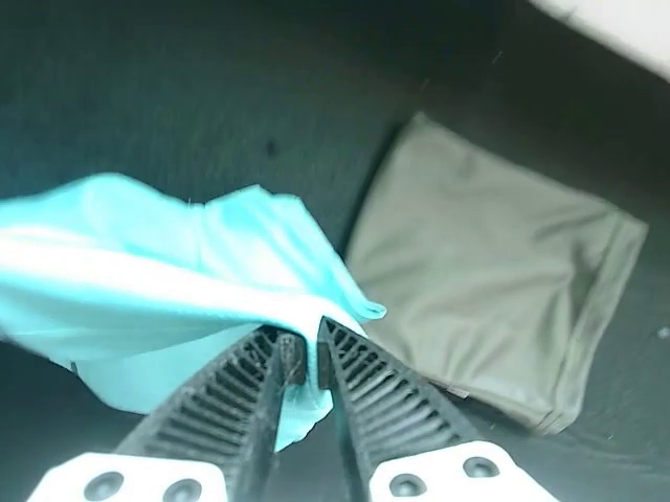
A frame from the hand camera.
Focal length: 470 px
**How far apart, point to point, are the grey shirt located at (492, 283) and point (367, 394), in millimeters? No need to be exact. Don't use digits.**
Two hundred fifty-one millimetres

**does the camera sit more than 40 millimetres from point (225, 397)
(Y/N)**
Y

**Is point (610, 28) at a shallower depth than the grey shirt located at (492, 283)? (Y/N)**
N

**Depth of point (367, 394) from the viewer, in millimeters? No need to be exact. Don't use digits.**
Ninety-seven millimetres

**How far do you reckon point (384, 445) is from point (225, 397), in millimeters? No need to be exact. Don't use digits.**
Thirty-three millimetres

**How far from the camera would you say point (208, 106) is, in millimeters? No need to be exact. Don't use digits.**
Three hundred five millimetres

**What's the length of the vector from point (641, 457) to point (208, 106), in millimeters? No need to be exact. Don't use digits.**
Three hundred eighty-six millimetres

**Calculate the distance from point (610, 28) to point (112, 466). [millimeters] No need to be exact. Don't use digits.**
Four hundred fifty-two millimetres

